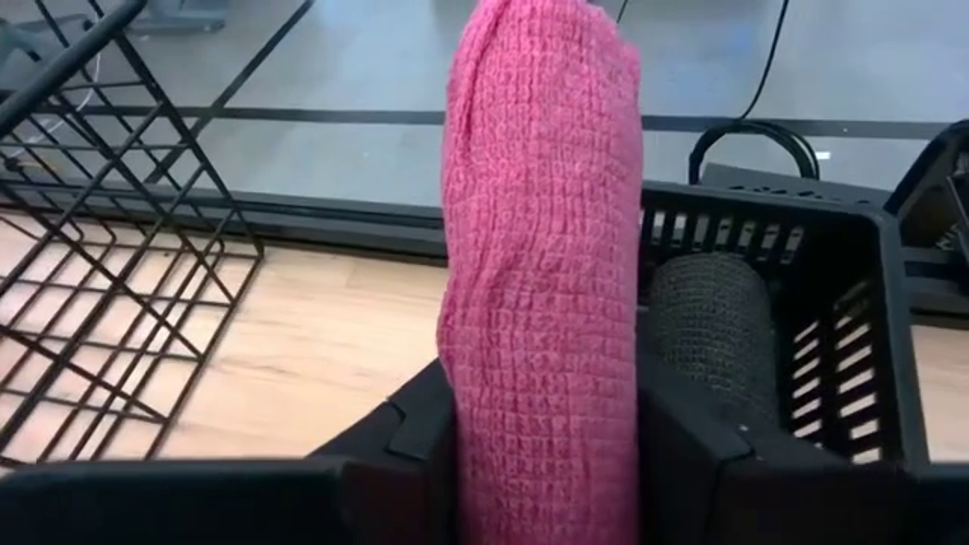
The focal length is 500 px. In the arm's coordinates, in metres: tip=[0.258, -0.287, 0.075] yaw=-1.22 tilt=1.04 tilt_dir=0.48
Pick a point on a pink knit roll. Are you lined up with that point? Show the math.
Pink knit roll: pixel (541, 197)
Spot straight below the gripper: (534, 362)
Gap right in the picture ≈ 0.008 m
Gap up in the picture ≈ 0.002 m
Picture right, in the arm's axes = (cos(yaw), sin(yaw)) = (cos(-1.22), sin(-1.22)) = (0.344, -0.939)
Picture up, in the arm's axes = (-sin(yaw), cos(yaw)) = (0.939, 0.344)
Move = gap right × picture right + gap up × picture up = 0.008 × (0.344, -0.939) + 0.002 × (0.939, 0.344) = (0.005, -0.007) m
Target = tip + move = (0.258, -0.287) + (0.005, -0.007) = (0.263, -0.294) m
Length of the move = √(0.005² + (-0.007)²) = 0.009 m
Lined up (within 0.02 m)? 0.009 < 0.02, so yes
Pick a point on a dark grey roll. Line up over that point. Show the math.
Dark grey roll: pixel (709, 348)
Spot straight below the gripper: (534, 362)
Gap right in the picture ≈ 0.046 m
Gap up in the picture ≈ 0.017 m
Picture right, in the arm's axes = (cos(yaw), sin(yaw)) = (cos(-1.22), sin(-1.22)) = (0.344, -0.939)
Picture up, in the arm's axes = (-sin(yaw), cos(yaw)) = (0.939, 0.344)
Move = gap right × picture right + gap up × picture up = 0.046 × (0.344, -0.939) + 0.017 × (0.939, 0.344) = (0.032, -0.037) m
Target = tip + move = (0.258, -0.287) + (0.032, -0.037) = (0.290, -0.324) m
Length of the move = √(0.032² + (-0.037)²) = 0.049 m
Lined up to begin with (within 0.02 m)? 0.049 ≥ 0.02, so no
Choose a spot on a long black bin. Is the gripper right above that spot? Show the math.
Long black bin: pixel (848, 303)
Spot straight below the gripper: (534, 362)
Gap right in the picture ≈ 0.089 m
Gap up in the picture ≈ 0.030 m
Picture right, in the arm's axes = (cos(yaw), sin(yaw)) = (cos(-1.22), sin(-1.22)) = (0.344, -0.939)
Picture up, in the arm's axes = (-sin(yaw), cos(yaw)) = (0.939, 0.344)
Move = gap right × picture right + gap up × picture up = 0.089 × (0.344, -0.939) + 0.030 × (0.939, 0.344) = (0.059, -0.073) m
Target = tip + move = (0.258, -0.287) + (0.059, -0.073) = (0.317, -0.360) m
Length of the move = √(0.059² + (-0.073)²) = 0.094 m
Lined up (within 0.02 m)? 0.094 ≥ 0.02, so no
